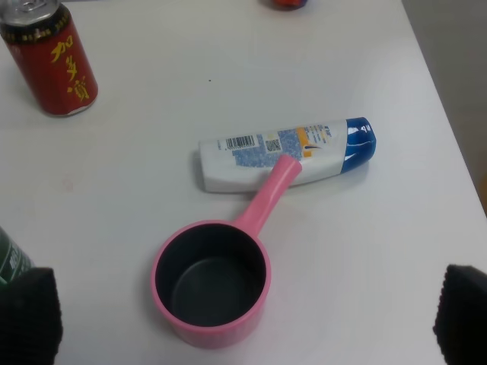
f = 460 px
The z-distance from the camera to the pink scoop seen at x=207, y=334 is 12.4 in.
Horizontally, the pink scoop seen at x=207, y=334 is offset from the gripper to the left.
